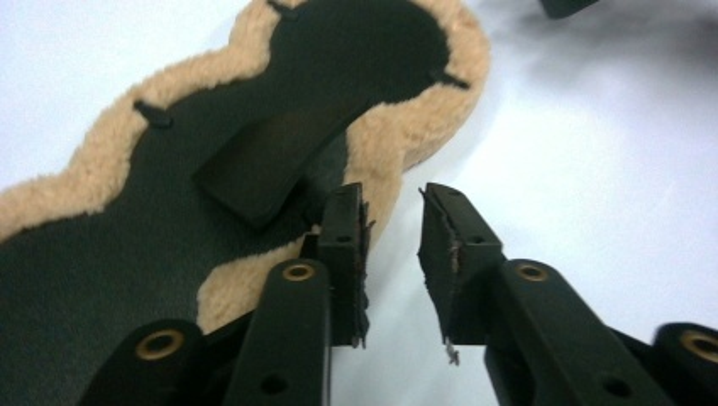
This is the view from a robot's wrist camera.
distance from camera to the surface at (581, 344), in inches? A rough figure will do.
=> 2 in
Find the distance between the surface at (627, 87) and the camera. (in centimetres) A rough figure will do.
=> 21 cm
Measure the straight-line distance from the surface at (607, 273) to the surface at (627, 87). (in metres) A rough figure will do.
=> 0.12 m
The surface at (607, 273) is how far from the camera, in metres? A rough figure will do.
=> 0.16 m
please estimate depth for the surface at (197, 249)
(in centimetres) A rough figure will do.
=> 13 cm
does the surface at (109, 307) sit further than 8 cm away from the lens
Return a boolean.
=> true
